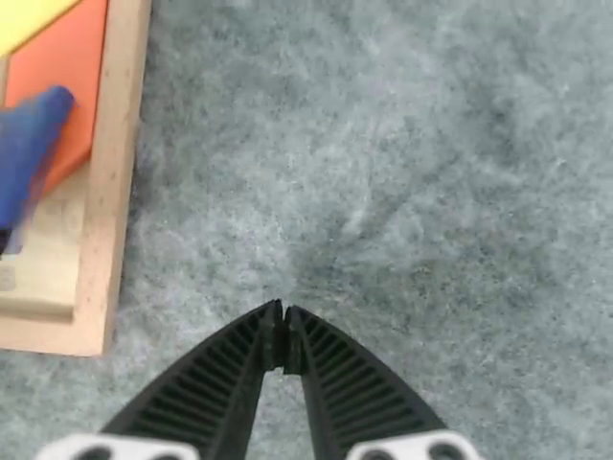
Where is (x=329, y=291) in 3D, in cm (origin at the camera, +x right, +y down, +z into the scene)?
(0.5, 2.0, 14.2)

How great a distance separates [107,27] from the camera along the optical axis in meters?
0.12

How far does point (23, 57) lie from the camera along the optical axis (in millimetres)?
122

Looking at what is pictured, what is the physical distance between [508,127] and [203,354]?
116mm

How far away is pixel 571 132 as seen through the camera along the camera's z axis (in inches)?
5.65

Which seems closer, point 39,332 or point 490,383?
point 39,332

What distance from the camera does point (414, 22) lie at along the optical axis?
0.14m

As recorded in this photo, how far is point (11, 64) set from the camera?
0.12 m

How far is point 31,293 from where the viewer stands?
134 millimetres

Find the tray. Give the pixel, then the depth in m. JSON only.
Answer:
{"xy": [114, 193], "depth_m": 0.126}

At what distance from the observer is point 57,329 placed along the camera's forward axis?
12.8 cm

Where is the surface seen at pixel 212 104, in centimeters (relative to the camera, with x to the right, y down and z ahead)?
(-3.3, -4.0, 13.7)

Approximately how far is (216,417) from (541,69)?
141mm

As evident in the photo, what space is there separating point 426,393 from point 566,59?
120mm

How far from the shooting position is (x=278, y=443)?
145mm

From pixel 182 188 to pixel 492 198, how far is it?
101 millimetres

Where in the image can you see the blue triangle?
(29, 152)
